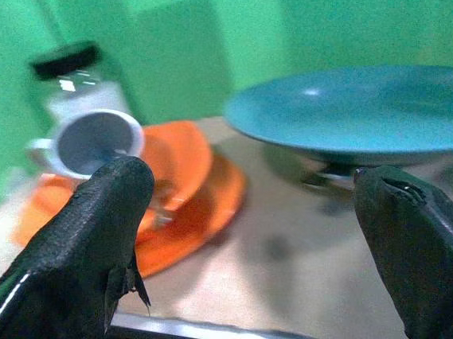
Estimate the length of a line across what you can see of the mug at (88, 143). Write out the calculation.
Actual size ≈ 8.5 cm
Edge pixels: (40, 166), (136, 121)
Apparent size = sqrt((136 - 40)^2 + (166 - 121)^2) = 106 px
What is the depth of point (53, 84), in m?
0.402
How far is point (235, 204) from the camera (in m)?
0.281
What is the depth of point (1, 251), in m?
0.322
